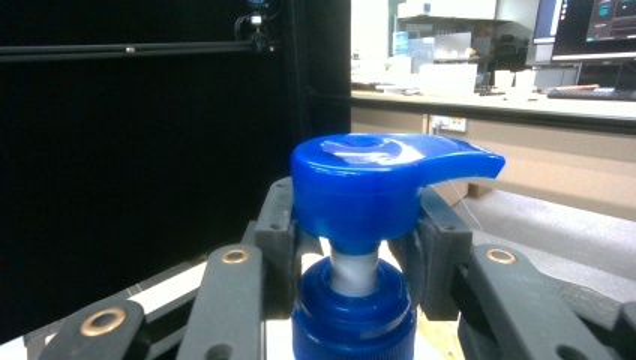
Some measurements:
Operator: Which is at less depth: the spot at pixel column 320, row 41 or the spot at pixel column 132, row 185?
Robot: spot at pixel column 132, row 185
Operator: Is the spot at pixel column 540, row 248 or is the spot at pixel column 104, row 287 the farther one from the camera?
Robot: spot at pixel column 540, row 248
Operator: how far apart the spot at pixel column 528, row 140 and the spot at pixel column 27, row 314
Measure in meters.
Robot: 1.99
